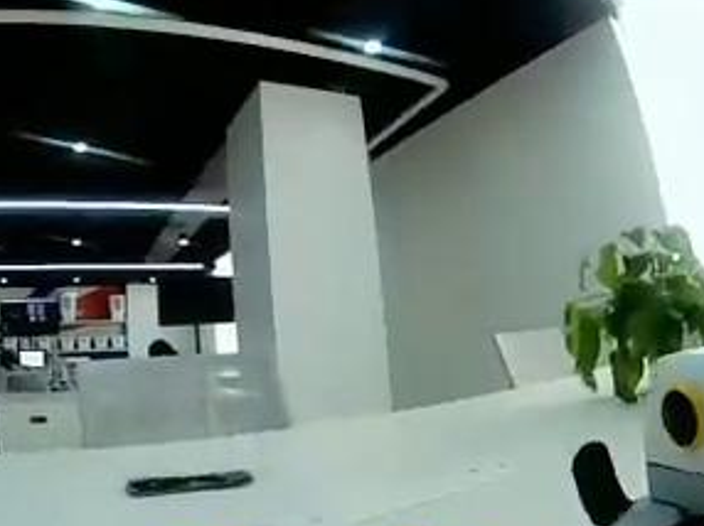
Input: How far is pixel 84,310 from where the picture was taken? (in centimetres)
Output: I'd say 468 cm.
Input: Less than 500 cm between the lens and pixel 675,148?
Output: Yes
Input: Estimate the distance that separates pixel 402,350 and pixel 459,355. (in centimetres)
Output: Close to 67 cm.
